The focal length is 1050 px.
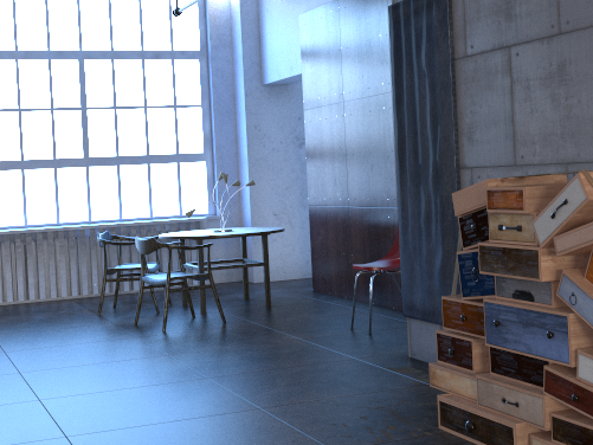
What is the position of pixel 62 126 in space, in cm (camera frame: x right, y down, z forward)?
(-285, -118, 1292)

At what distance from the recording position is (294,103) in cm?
1344

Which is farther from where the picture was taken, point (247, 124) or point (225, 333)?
point (247, 124)

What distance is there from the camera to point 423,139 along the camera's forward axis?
23.0 ft

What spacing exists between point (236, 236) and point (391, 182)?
65.1 inches

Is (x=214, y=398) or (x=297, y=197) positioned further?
(x=297, y=197)

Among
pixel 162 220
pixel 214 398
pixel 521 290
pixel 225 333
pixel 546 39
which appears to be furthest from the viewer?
pixel 162 220

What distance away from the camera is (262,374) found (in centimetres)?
718

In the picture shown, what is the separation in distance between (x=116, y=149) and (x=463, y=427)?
345 inches

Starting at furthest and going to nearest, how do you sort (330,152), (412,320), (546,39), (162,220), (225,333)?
(162,220) > (330,152) > (225,333) > (412,320) > (546,39)

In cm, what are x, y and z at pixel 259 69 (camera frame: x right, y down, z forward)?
(-46, -194, 1326)

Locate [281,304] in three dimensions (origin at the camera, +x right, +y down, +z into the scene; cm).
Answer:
(-15, 85, 1094)

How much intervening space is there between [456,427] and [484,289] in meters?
0.71

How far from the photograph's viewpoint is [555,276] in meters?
4.52

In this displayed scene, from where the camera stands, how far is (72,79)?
42.5ft

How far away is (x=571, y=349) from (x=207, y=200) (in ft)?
31.2

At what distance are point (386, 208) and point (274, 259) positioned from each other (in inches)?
141

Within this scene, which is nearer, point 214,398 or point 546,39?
point 546,39

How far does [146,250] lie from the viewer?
380 inches

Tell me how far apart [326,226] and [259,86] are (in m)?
2.61

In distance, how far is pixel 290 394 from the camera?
21.2 ft

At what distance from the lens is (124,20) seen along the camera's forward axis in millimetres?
13151

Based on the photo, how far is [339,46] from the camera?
10.9 metres
